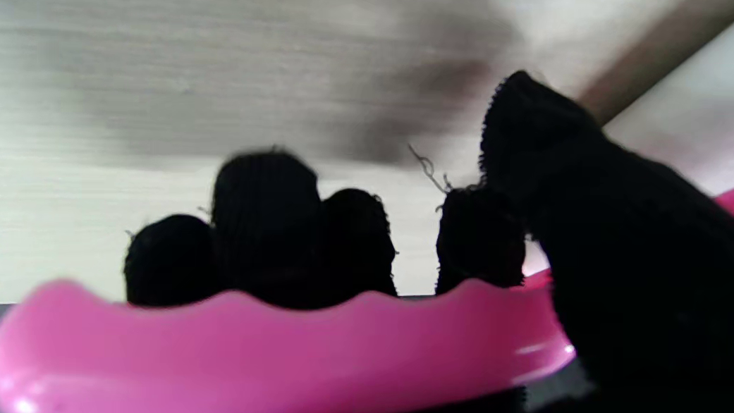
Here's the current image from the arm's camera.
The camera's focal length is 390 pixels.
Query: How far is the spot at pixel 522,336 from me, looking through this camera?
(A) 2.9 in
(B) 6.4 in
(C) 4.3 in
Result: A
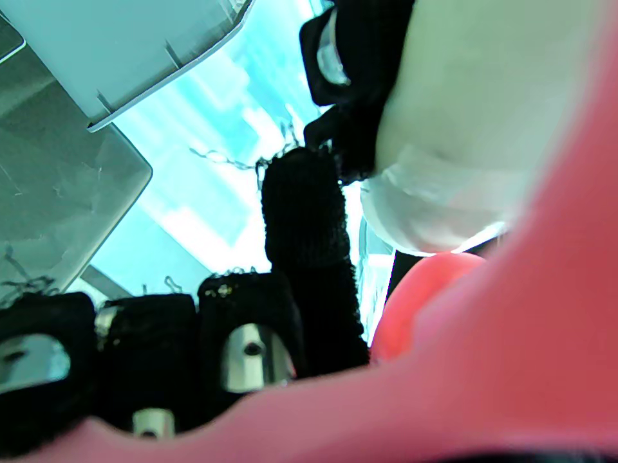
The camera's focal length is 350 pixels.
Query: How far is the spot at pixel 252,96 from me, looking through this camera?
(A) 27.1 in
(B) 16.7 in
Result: A
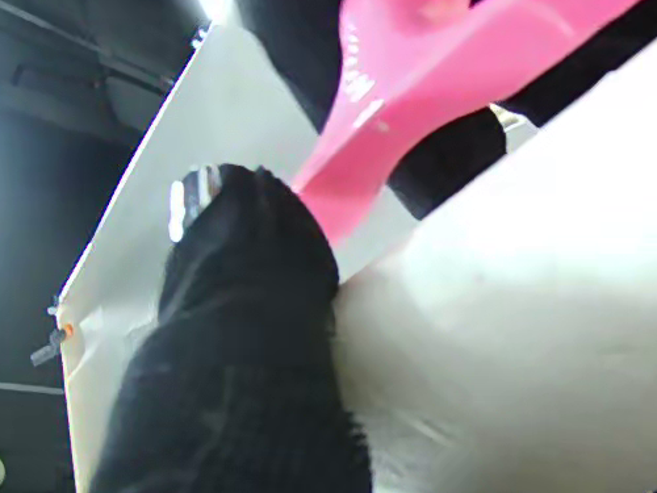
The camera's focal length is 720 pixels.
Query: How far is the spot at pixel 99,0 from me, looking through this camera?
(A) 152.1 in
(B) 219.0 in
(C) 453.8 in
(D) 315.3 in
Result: B
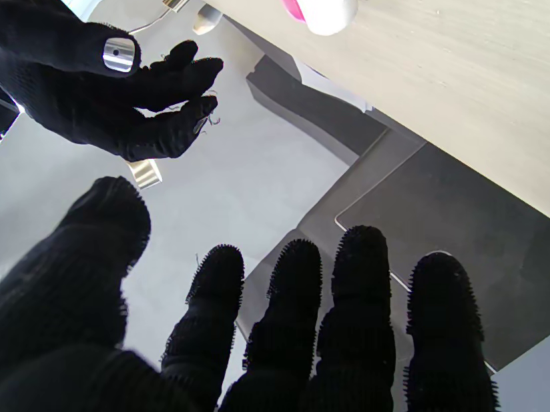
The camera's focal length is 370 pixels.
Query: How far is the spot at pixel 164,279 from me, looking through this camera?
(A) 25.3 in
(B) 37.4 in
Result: A
